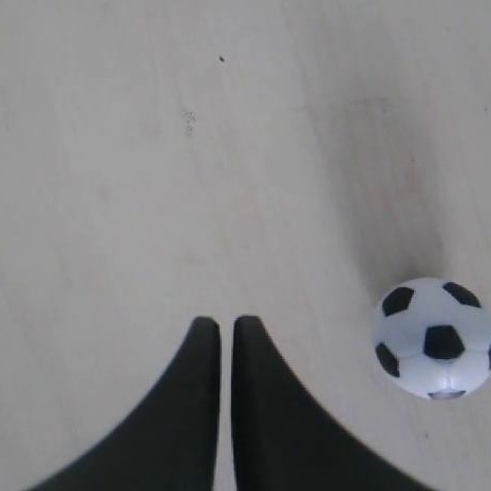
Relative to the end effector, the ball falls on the right.
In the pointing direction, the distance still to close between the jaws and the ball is 0.7 inches.
